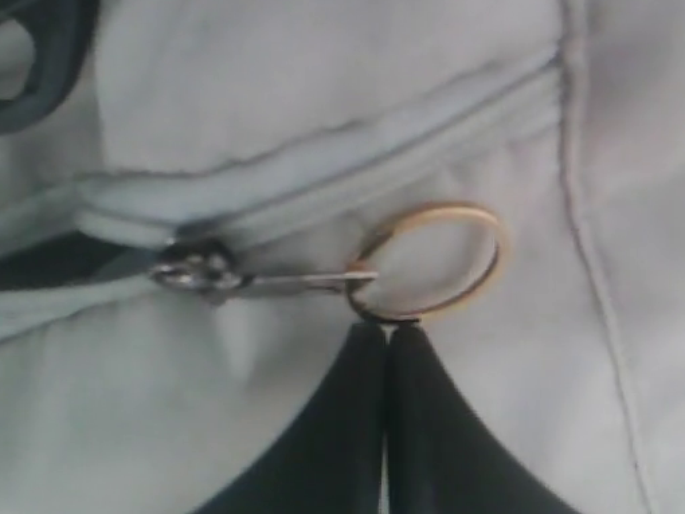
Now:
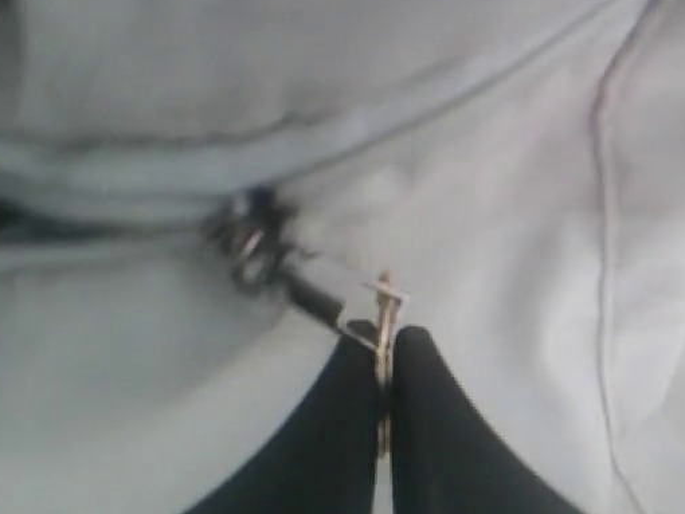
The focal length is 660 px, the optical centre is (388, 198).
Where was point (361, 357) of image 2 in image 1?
on the gripper
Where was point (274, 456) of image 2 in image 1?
on the gripper
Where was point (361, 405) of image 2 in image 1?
on the gripper
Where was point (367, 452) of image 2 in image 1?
on the gripper
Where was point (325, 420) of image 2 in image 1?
on the gripper
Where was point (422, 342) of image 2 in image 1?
on the gripper
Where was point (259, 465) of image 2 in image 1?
on the gripper
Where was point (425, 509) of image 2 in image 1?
on the gripper
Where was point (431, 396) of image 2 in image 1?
on the gripper
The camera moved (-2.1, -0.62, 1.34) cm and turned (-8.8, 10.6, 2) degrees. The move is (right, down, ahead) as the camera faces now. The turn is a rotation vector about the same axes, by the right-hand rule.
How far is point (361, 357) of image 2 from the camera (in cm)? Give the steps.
Match in image 1: it moves with the camera, so can't triangulate
Estimated depth: about 10.1 cm
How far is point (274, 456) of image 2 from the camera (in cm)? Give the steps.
Match in image 1: it moves with the camera, so can't triangulate
Estimated depth: about 7.5 cm
